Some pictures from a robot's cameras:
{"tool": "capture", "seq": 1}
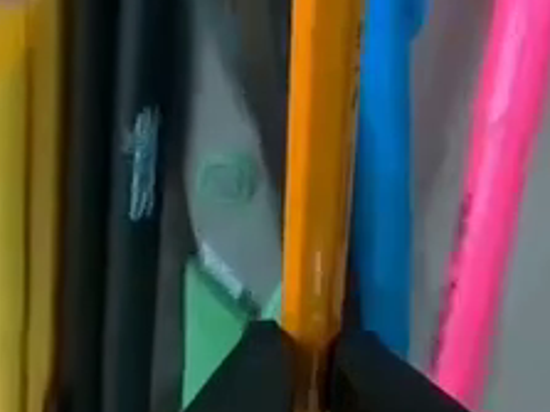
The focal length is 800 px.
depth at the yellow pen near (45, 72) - 14.2 centimeters
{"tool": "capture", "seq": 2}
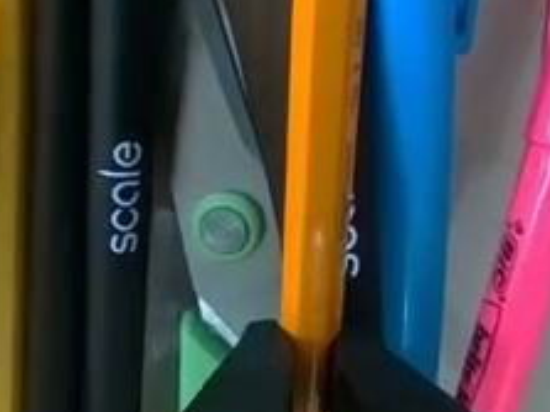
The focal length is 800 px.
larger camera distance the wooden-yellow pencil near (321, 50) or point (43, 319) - point (43, 319)
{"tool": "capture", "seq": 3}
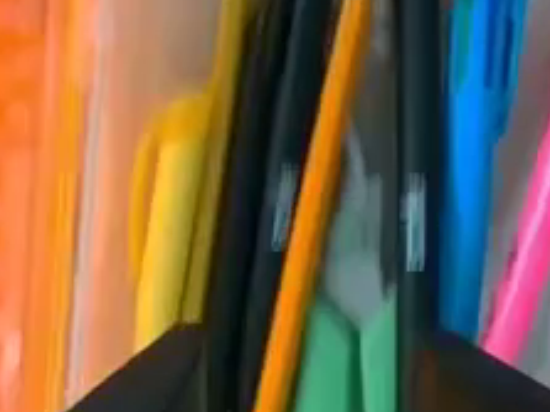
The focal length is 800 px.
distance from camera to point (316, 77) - 19.1 centimeters
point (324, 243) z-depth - 20.0 centimeters
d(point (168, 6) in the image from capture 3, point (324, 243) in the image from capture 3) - 7.0 centimeters
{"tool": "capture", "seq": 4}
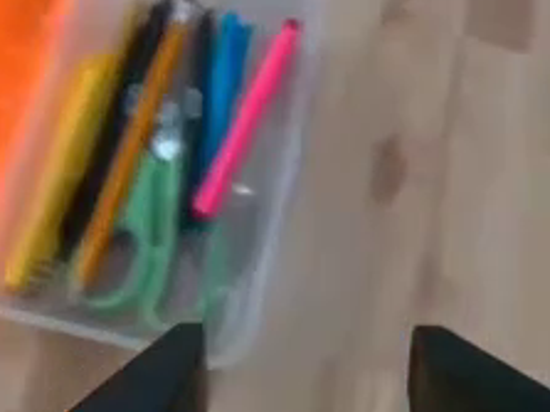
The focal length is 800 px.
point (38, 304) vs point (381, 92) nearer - point (38, 304)
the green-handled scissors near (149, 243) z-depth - 38.7 centimeters
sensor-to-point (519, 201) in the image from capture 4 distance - 44.9 centimeters
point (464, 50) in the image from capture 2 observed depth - 10.7 centimeters
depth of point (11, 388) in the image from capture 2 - 11.9 centimeters
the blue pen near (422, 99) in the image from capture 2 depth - 10.2 centimeters
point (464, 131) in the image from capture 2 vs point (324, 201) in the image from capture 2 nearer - point (324, 201) in the image from capture 2
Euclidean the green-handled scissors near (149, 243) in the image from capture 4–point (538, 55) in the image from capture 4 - 26.6 centimeters
